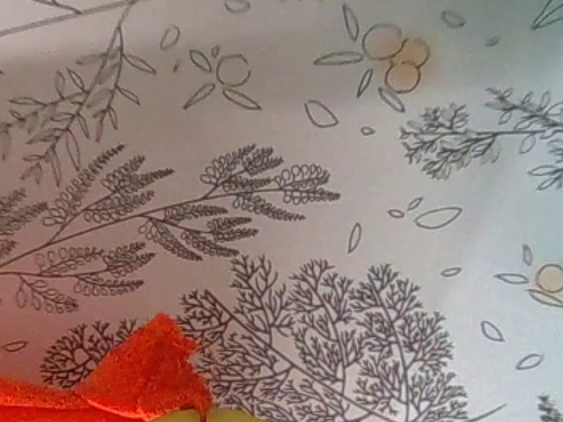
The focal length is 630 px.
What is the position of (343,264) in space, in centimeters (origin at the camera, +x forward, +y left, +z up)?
(16.1, -1.5, -1.3)

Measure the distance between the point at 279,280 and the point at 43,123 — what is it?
0.072 metres

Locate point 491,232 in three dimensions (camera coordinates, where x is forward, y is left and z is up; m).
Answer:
(0.162, -0.051, -0.005)

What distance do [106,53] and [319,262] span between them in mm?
75

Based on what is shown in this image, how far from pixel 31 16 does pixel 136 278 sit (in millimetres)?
72

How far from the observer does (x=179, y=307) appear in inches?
6.25

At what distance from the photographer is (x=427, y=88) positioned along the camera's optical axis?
158mm

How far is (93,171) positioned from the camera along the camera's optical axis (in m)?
0.154

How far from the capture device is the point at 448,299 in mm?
163

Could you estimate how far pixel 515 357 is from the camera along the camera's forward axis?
166mm

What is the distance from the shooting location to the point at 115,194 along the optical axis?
155 millimetres

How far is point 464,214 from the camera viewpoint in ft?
0.529

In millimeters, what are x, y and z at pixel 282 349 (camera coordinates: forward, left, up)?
(162, 0, -35)

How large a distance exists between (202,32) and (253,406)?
0.096 meters

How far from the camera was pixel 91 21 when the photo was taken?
151mm

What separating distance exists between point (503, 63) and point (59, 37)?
109 millimetres

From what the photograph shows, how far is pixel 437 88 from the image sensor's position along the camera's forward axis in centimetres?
15.8

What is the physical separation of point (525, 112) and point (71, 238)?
0.383ft
